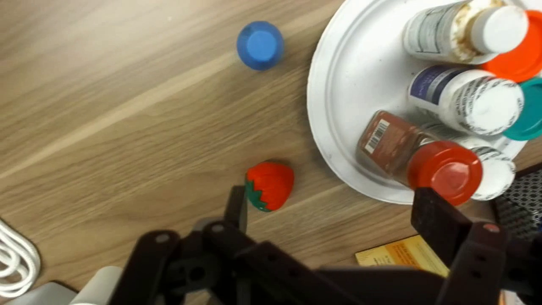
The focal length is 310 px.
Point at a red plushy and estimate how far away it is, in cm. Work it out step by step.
Pixel: (271, 184)
Opposite edges: (269, 161), (269, 212)
Apparent size = 212 − 161 = 51 px
True size ≈ 4.6 cm
Distance = focal length × true size ÷ apparent size = 310 × 4.6 ÷ 51 = 28.0 cm
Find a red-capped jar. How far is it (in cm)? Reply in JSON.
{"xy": [444, 171], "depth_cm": 18.9}
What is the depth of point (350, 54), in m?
0.272
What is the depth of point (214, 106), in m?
0.288
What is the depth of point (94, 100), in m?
0.282
